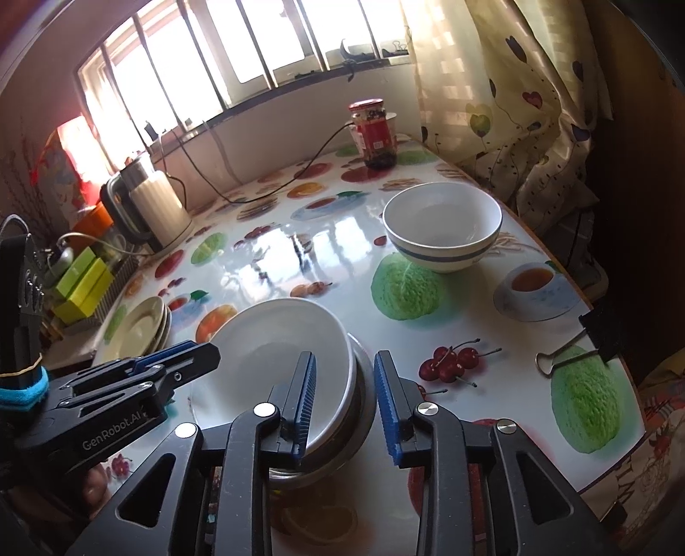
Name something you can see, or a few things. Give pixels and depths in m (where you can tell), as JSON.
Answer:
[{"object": "white bowl", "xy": [274, 342], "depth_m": 0.171}, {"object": "blue-striped bowl", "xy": [441, 227], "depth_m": 0.250}, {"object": "binder clip", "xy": [603, 333]}]

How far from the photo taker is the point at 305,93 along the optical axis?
0.523 meters

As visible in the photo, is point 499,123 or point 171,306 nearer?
point 171,306

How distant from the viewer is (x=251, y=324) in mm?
176

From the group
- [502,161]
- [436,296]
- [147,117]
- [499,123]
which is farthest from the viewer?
[147,117]

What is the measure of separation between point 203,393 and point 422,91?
667 mm

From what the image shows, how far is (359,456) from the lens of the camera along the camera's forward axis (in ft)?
0.513

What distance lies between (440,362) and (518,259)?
0.470 ft

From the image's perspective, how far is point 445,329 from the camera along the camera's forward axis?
0.206 meters

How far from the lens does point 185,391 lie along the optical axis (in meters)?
0.236

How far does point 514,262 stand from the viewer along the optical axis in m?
0.226

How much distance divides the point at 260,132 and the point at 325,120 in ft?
0.572

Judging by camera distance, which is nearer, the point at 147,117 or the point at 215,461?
the point at 215,461

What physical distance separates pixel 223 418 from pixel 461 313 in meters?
0.202

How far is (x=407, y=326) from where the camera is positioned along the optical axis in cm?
22.0

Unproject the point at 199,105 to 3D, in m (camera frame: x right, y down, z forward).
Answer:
(-0.393, -0.510, 0.510)

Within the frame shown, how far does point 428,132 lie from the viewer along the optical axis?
0.515m

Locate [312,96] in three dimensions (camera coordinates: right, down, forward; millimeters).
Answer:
(-75, -489, 529)
